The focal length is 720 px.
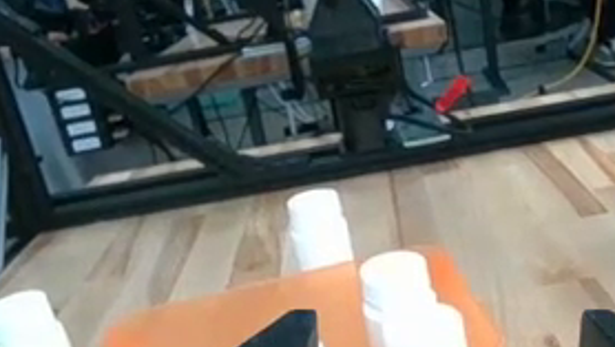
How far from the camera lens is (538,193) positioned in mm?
619

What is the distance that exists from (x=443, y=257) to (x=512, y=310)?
9.6 centimetres

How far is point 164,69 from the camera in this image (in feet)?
5.89

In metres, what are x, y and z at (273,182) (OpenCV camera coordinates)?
(-0.034, 0.011, 0.772)

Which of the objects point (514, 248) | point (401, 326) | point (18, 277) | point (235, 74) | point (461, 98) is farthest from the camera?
point (235, 74)

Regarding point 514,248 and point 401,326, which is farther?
point 514,248

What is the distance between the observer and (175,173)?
811 mm

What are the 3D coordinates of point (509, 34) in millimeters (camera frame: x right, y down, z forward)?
(1043, -712, 3664)

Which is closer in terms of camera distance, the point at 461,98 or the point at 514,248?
the point at 514,248

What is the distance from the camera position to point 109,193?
32.24 inches

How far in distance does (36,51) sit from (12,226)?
18.1 centimetres

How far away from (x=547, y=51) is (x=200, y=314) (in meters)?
3.55

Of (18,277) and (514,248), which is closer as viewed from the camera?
(514,248)

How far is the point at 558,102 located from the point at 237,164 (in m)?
0.36

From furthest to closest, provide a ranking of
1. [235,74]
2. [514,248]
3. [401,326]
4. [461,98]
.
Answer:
[235,74], [461,98], [514,248], [401,326]

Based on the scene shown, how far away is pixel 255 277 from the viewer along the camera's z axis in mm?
580

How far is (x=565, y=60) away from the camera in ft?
11.67

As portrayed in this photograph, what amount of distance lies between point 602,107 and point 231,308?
0.54 m

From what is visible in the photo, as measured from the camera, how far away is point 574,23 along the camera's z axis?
3583 mm

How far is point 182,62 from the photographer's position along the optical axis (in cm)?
182.3

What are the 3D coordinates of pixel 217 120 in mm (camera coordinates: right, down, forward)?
(-212, -126, 1821)

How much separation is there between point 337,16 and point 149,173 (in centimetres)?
29.4

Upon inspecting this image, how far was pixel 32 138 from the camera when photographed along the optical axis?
0.81 metres
